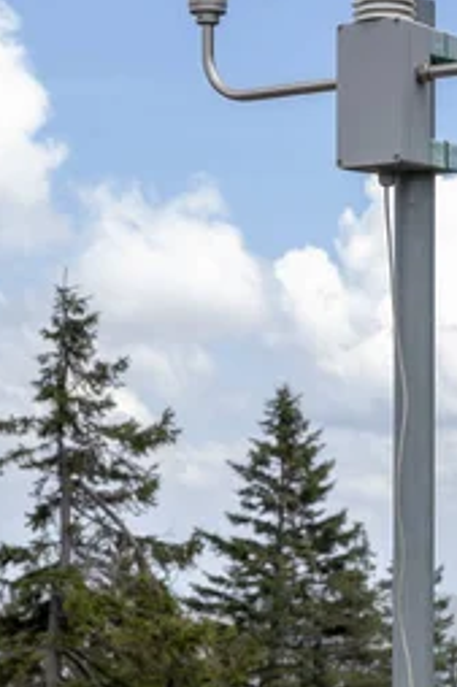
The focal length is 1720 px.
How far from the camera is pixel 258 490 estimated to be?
129 feet

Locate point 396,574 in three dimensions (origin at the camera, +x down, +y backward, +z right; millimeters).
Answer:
(589, -4334, 426)

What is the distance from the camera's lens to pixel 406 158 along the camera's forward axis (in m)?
4.26

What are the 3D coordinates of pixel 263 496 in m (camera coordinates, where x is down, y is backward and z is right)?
(3.51, -39.39, 0.81)

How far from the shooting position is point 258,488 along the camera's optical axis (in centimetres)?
3941

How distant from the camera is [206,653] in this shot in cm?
2038

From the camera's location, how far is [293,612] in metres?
37.4

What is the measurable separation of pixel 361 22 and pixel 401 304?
72cm

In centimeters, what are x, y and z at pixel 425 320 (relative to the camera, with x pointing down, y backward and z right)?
(-6, -442, 51)

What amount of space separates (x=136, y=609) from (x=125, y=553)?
0.64 metres

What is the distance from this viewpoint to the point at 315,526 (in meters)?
39.0

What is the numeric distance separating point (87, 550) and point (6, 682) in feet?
5.99

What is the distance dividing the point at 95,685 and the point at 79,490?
85.2 inches

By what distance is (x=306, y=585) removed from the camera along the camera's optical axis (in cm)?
3810

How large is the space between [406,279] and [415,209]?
18 cm

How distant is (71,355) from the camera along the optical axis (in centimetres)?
1919

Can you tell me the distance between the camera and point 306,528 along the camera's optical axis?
39.0 m

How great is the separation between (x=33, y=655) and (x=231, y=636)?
11.5 m
